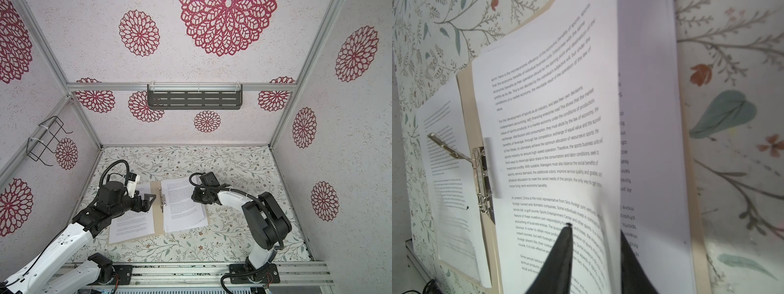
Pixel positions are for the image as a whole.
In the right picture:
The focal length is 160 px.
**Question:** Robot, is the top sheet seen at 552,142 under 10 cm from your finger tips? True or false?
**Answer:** true

